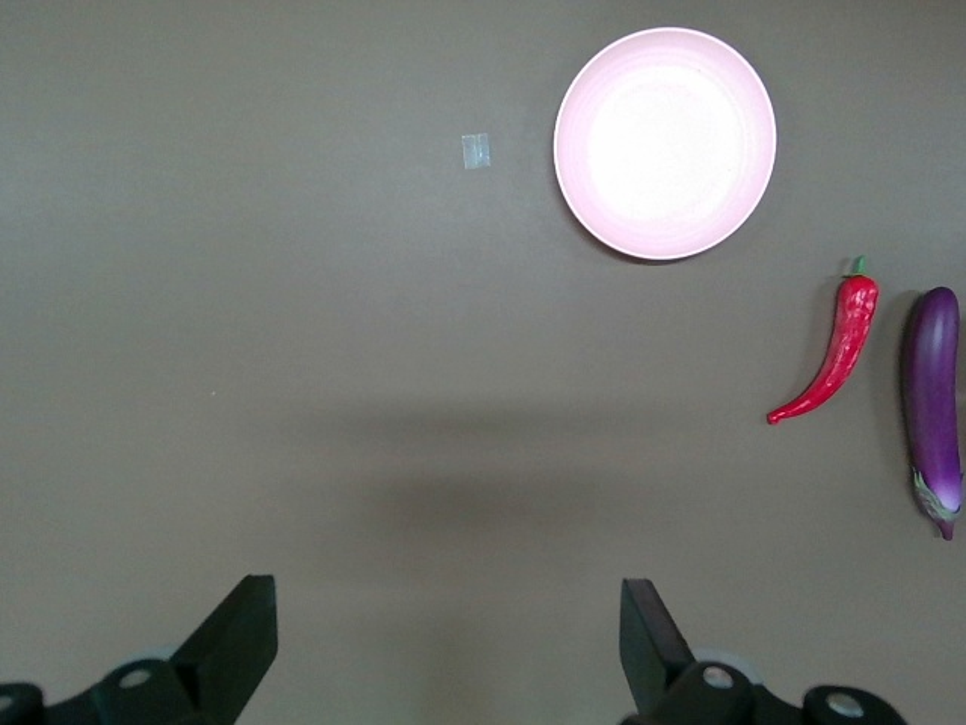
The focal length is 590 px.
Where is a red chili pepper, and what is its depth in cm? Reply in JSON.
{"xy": [861, 290], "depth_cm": 52.8}
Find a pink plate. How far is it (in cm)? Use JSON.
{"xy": [666, 135], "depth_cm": 52.5}
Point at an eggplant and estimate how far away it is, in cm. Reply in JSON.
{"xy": [930, 343], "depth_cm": 53.2}
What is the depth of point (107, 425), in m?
0.588
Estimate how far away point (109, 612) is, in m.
0.621
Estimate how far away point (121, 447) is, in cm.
59.1
